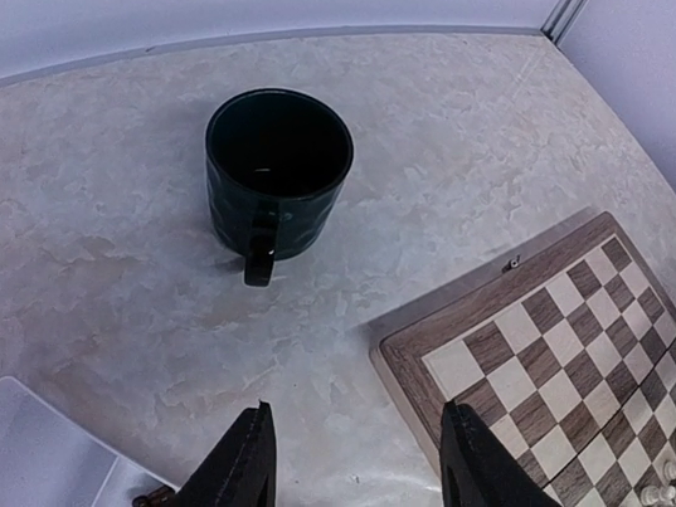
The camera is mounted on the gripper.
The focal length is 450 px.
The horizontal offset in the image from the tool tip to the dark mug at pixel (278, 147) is 0.052 m left.
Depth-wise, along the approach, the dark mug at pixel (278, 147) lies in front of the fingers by 0.235 m.
